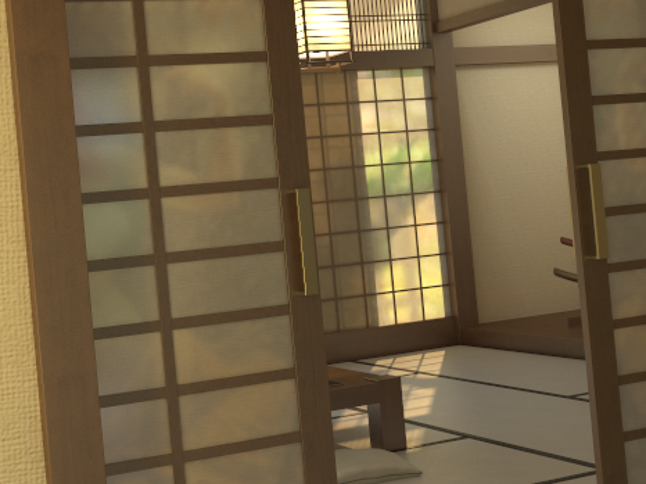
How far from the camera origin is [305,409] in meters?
3.51

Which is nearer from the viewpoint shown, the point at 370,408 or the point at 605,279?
the point at 605,279

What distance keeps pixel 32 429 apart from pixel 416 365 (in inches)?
239

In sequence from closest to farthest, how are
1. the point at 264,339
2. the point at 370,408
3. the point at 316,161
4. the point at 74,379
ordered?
the point at 74,379 → the point at 264,339 → the point at 370,408 → the point at 316,161

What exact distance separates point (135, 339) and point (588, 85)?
1705 millimetres

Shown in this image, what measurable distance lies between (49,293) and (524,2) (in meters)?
6.44

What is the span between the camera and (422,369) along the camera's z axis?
869cm

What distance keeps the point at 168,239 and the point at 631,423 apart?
1.69 metres

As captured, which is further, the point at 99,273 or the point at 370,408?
the point at 370,408

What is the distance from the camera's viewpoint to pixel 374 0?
9681mm

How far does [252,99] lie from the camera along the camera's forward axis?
3457mm

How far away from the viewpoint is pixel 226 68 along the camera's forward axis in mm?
3420

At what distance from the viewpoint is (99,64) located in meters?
3.24

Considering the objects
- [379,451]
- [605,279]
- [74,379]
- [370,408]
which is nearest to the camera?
[74,379]

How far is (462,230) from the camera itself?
9.92m

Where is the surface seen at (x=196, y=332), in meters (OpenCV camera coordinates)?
(-0.35, 0.25, 3.37)

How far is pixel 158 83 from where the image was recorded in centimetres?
333

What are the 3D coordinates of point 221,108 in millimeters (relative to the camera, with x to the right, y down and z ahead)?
(-285, -372, 3411)

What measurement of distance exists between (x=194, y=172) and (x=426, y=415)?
386 cm

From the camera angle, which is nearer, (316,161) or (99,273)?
(99,273)

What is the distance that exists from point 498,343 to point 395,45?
2.46m

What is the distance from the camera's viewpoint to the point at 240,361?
3.43 m

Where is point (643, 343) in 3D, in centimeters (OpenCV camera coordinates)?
(104, 33, 410)
